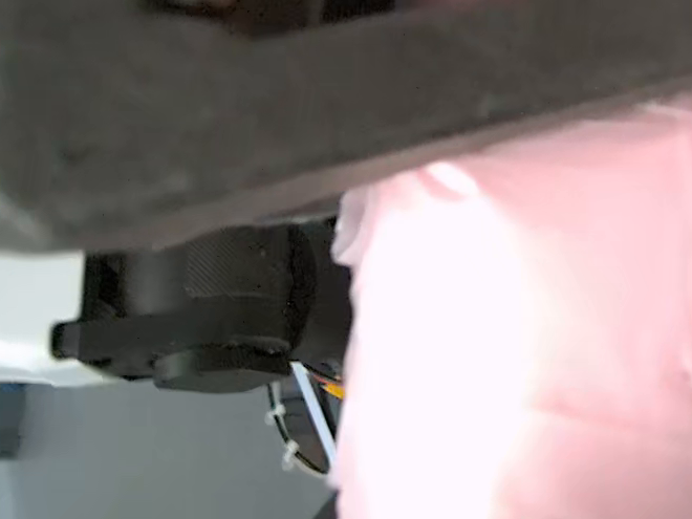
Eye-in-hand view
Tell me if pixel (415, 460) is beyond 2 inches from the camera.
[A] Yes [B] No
[A]

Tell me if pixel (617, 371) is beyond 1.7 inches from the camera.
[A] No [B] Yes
[B]

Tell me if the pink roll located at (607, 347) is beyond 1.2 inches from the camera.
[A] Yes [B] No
[A]

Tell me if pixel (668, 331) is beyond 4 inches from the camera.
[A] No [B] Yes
[A]

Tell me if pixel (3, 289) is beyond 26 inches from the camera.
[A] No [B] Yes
[A]

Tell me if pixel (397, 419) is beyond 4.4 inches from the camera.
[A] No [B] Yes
[A]

